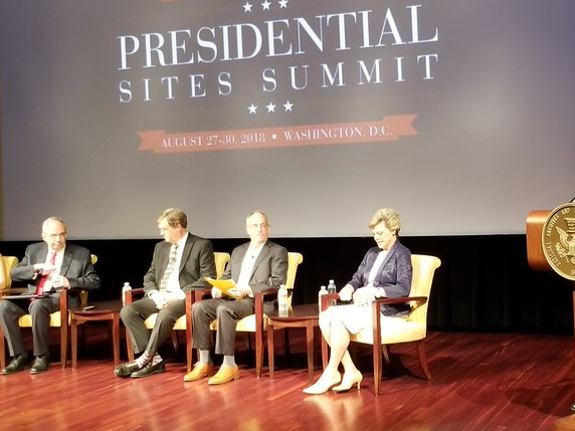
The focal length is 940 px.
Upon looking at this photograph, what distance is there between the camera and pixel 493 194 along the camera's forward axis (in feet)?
20.1

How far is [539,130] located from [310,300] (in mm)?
2236

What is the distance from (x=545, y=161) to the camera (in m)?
5.94

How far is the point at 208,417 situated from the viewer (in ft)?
14.9

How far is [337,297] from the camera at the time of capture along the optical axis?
5.23 m

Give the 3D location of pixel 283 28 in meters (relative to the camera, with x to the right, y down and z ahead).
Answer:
(-0.02, -1.33, 6.68)

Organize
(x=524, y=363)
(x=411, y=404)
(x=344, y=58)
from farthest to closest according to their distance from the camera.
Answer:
(x=344, y=58) > (x=524, y=363) > (x=411, y=404)

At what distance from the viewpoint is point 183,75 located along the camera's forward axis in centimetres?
701

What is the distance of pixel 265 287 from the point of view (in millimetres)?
5524

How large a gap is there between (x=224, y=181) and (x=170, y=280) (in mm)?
1236

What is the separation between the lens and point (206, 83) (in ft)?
22.7

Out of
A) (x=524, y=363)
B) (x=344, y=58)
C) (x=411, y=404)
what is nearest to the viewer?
(x=411, y=404)

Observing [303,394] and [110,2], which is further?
[110,2]

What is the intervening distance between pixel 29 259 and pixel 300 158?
1.93 m

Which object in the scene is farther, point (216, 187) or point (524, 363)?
point (216, 187)

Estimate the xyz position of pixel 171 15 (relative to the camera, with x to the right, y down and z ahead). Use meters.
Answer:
(-0.86, -1.49, 7.04)

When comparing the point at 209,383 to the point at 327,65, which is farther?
the point at 327,65

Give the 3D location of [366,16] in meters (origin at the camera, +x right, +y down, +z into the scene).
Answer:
(0.54, -1.37, 6.40)

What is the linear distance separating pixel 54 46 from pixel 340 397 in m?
4.07

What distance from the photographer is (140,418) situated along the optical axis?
4.59 meters

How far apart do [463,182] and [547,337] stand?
47.8 inches

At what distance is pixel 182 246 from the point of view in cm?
597

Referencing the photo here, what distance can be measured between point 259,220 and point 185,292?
2.15ft
